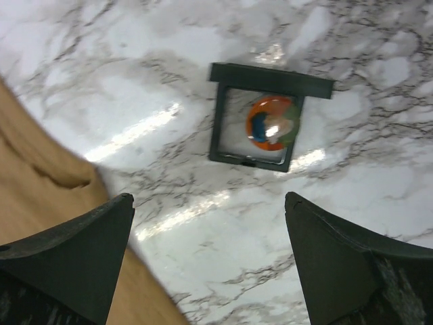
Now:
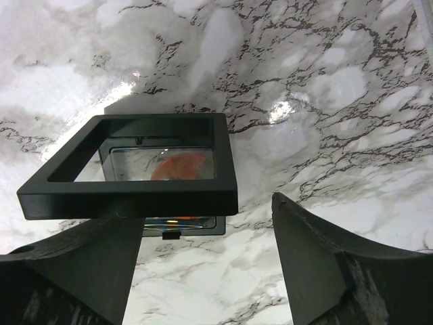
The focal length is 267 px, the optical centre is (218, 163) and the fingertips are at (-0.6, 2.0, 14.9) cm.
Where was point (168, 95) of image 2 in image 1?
[272, 58]
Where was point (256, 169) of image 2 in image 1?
[320, 125]
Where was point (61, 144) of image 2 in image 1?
[189, 82]
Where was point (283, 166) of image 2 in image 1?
[340, 126]
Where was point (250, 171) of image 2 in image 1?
[315, 126]
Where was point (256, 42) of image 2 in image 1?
[338, 31]
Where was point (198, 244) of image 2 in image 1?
[261, 183]
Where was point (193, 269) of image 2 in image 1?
[252, 207]
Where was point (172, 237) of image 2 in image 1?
[249, 165]
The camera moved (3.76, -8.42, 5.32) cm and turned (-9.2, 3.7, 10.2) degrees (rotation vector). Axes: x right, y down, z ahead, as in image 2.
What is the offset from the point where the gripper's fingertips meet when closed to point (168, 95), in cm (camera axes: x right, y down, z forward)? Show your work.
Match in image 1: (272, 58)
Lens distortion: small
Without the rotation = (272, 58) rotated by (9.2, -3.7, -10.2) degrees = (233, -1)
Disparity in y = -1 - 95 = -96 px
Pixels from centre = -1 - 163 = -164 px
Depth = (focal length * move down - pixels from centre * move ahead) / disparity = (267 * (-8.42) - (-164) * 5.32) / (-96) = (-2248.14 - (-872.48)) / (-96) = -1375.66 / (-96) = 14.3 cm
Right of the camera = (x - centre x) * depth / focal length = (168 - 218) * 14.3 / 267 = -2.7 cm
Down from the camera = (y - centre y) * depth / focal length = (95 - 163) * 14.3 / 267 = -3.6 cm
Offset = (right, down, depth) - fingertips = (-2.7, -3.6, 14.3) - (-0.6, 2.0, 14.9) = (-2.1, -5.6, -0.6) cm
If I closed now, would that point be between the fingertips? no
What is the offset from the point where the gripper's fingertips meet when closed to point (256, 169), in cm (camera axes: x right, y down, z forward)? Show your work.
Match in image 1: (320, 125)
Lens distortion: small
Without the rotation = (320, 125) rotated by (9.2, -3.7, -10.2) degrees = (292, 65)
Disparity in y = 65 - 169 = -104 px
Pixels from centre = 65 - 163 = -98 px
Depth = (focal length * move down - pixels from centre * move ahead) / disparity = (267 * (-8.42) - (-98) * 5.32) / (-104) = (-2248.14 - (-521.36)) / (-104) = -1726.78 / (-104) = 16.6 cm
Right of the camera = (x - centre x) * depth / focal length = (256 - 218) * 16.6 / 267 = 2.4 cm
Down from the camera = (y - centre y) * depth / focal length = (169 - 163) * 16.6 / 267 = 0.4 cm
Offset = (right, down, depth) - fingertips = (2.4, 0.4, 16.6) - (-0.6, 2.0, 14.9) = (3.0, -1.6, 1.7) cm
If I closed now, would that point be between the fingertips? no
